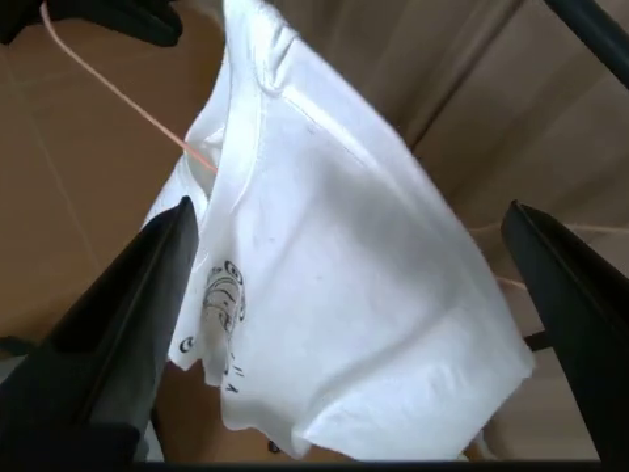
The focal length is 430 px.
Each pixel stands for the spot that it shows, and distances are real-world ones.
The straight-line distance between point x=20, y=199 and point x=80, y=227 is 0.19 metres.
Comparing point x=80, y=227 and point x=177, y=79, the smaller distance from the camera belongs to point x=80, y=227.
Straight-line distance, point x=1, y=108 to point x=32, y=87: 0.12 metres.
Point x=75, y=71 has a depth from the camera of 1.47 metres.
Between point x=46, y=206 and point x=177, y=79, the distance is 0.67 metres.
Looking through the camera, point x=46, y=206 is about 1.26 metres away.
